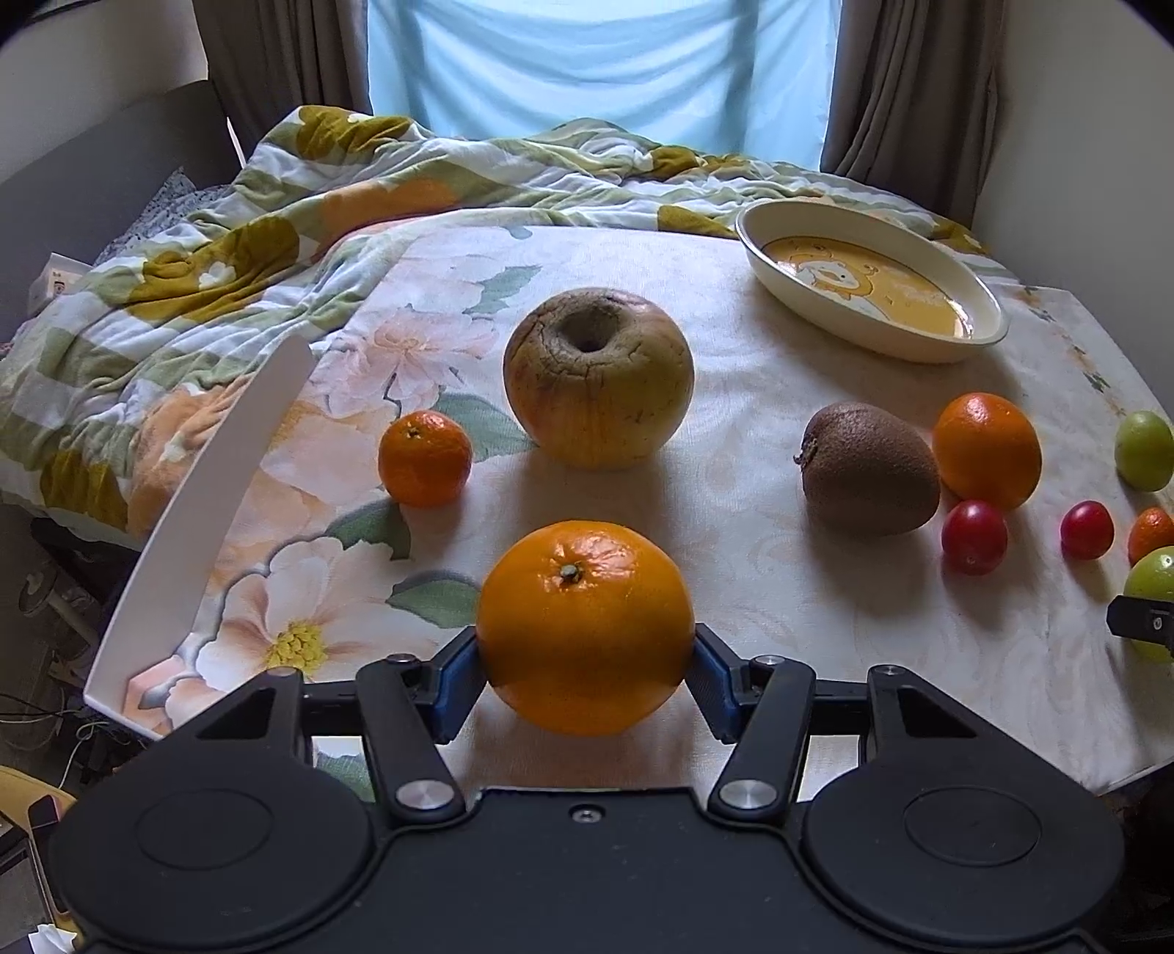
Using pixel coordinates with the origin at the top-left corner, does the yellowish apple have a smaller x value than the kiwi?

yes

Which way should I push the yellowish apple to get it closer to the kiwi: right or left, from the camera's view?

right

